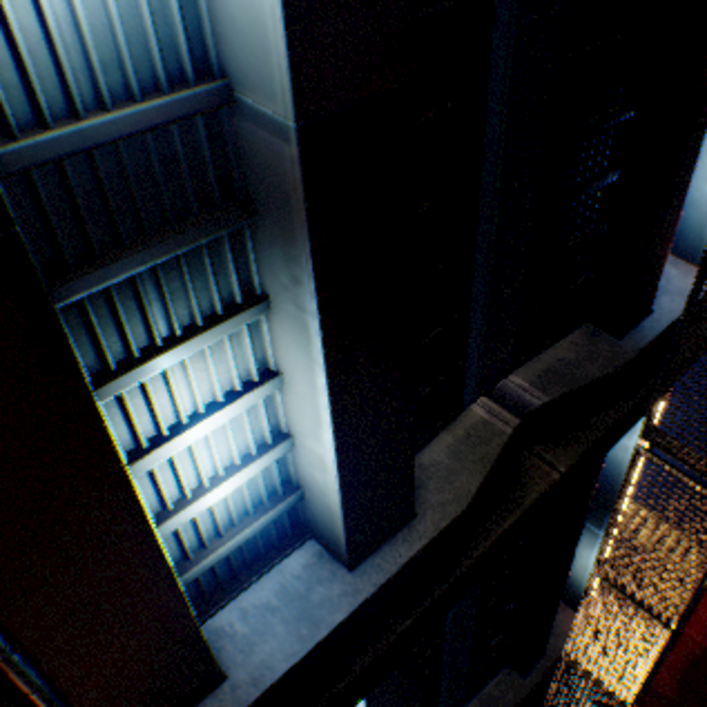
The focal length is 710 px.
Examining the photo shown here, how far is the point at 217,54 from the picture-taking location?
9794mm

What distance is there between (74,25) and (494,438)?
1348cm

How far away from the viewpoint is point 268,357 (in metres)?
13.4

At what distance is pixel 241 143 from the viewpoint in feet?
34.3

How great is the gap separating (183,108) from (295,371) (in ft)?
15.9

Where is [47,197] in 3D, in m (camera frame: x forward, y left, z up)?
(9.51, 3.49, 1.80)

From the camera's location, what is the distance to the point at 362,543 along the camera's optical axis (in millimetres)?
16157

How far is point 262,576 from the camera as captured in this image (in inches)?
644

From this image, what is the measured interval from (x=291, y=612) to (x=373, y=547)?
2306 mm

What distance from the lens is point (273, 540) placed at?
16608mm

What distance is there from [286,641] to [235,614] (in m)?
1.32

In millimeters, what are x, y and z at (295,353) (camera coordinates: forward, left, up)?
(12577, 878, -51)

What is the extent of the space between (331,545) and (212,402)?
5167 millimetres

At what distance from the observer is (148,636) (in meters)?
12.4

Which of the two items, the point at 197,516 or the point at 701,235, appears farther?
the point at 701,235

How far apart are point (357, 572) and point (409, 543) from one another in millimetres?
1371

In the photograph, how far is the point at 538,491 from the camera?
1915 cm

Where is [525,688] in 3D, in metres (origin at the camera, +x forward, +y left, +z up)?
(38.61, -9.82, -19.22)

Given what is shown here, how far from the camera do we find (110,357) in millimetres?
11064
